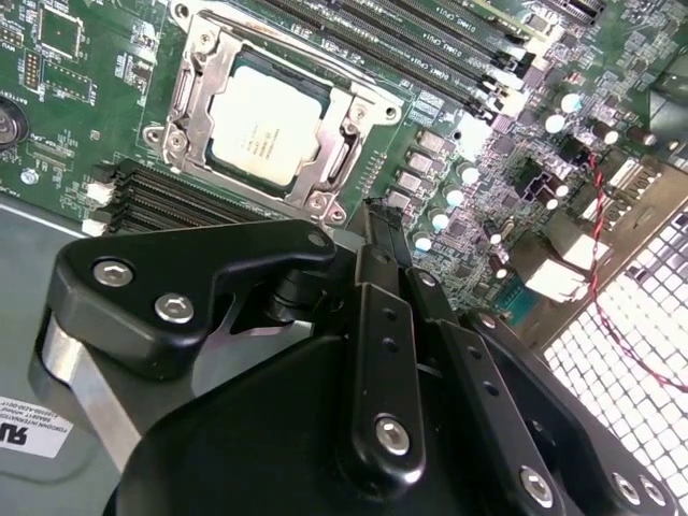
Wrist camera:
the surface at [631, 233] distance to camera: 18 centimeters
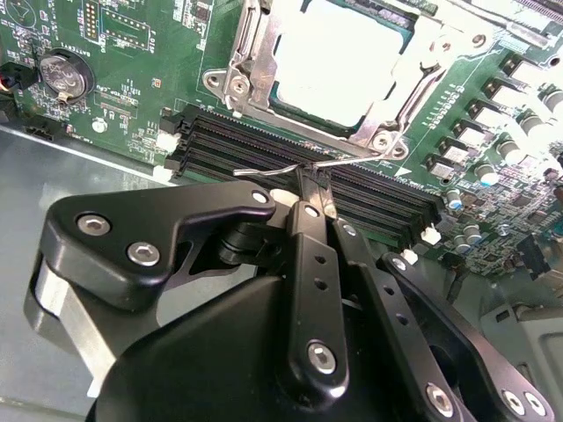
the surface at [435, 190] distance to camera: 18 centimeters
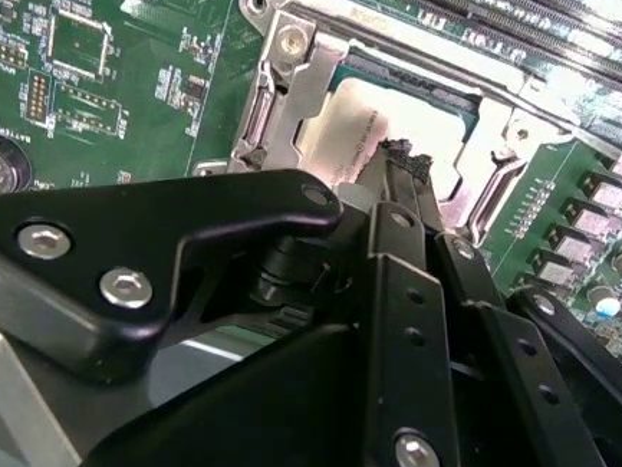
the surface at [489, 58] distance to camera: 15 centimeters
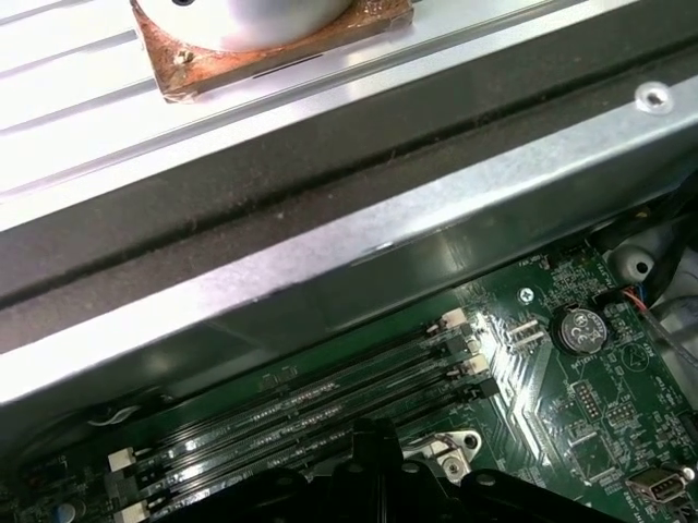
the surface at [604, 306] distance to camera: 20 centimeters
